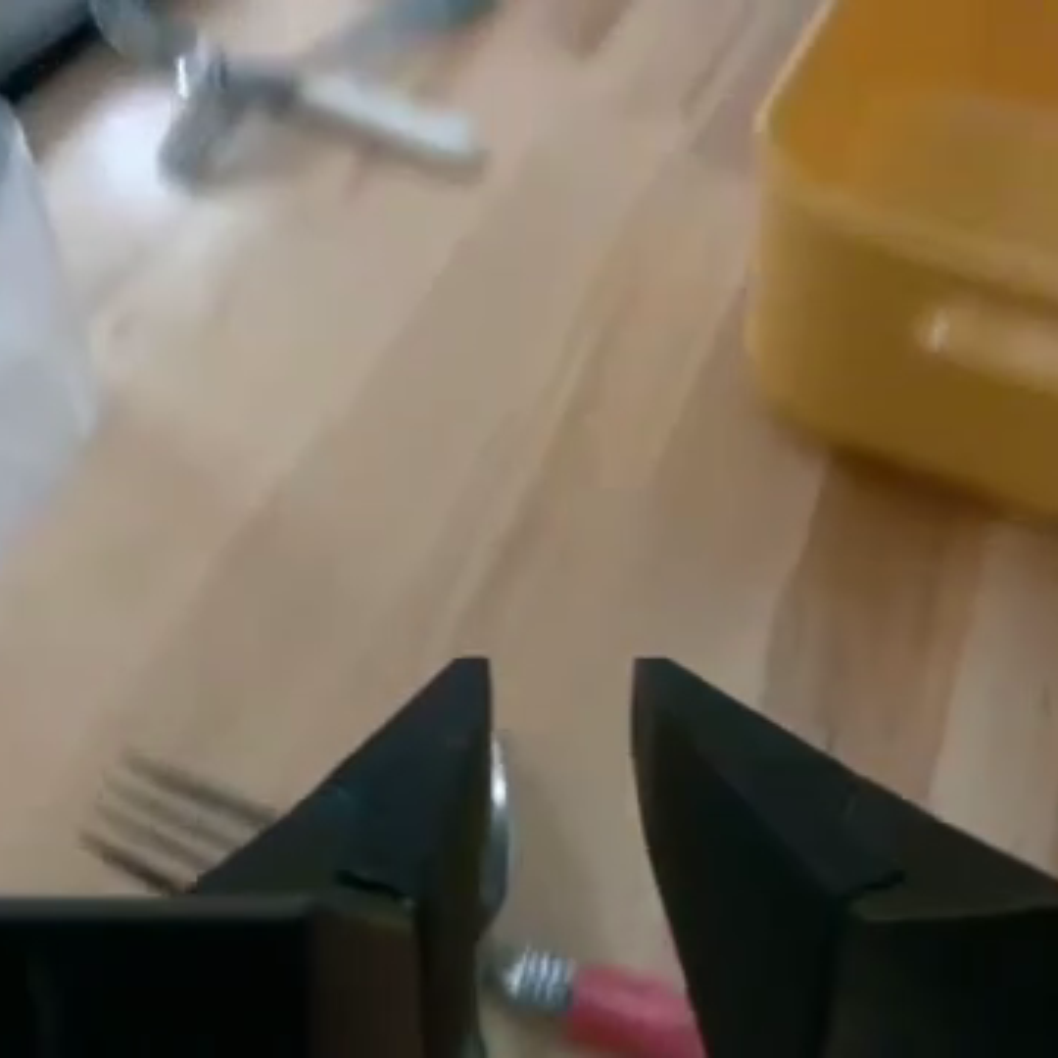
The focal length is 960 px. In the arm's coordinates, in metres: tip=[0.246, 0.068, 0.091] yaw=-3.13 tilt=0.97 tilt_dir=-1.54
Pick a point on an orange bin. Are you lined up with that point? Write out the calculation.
Orange bin: at (1050, 321)
Spot straight below the gripper: (546, 929)
Error right in the picture ≈ 0.103 m
Error up in the picture ≈ 0.099 m
Picture right, in the arm's axes = (cos(yaw), sin(yaw)) = (cos(-3.13), sin(-3.13)) = (-1.000, -0.012)
Picture up, in the arm's axes = (-sin(yaw), cos(yaw)) = (0.012, -1.000)
Move = error right × picture right + error up × picture up = 0.103 × (-1.000, -0.012) + 0.099 × (0.012, -1.000) = (-0.102, -0.100) m
New position = tip + move = (0.246, 0.068) + (-0.102, -0.100) = (0.144, -0.032) m
Length of the move = √((-0.102)² + (-0.100)²) = 0.143 m
Lined up (within 0.02 m)? 0.143 ≥ 0.02, so no
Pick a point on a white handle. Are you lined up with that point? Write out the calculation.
White handle: at (424, 130)
Spot straight below the gripper: (546, 929)
Error right in the picture ≈ -0.035 m
Error up in the picture ≈ 0.267 m
Picture right, in the arm's axes = (cos(yaw), sin(yaw)) = (cos(-3.13), sin(-3.13)) = (-1.000, -0.012)
Picture up, in the arm's axes = (-sin(yaw), cos(yaw)) = (0.012, -1.000)
Move = error right × picture right + error up × picture up = -0.035 × (-1.000, -0.012) + 0.267 × (0.012, -1.000) = (0.038, -0.267) m
New position = tip + move = (0.246, 0.068) + (0.038, -0.267) = (0.284, -0.199) m
Length of the move = √(0.038² + (-0.267)²) = 0.270 m
Lined up (within 0.02 m)? 0.270 ≥ 0.02, so no
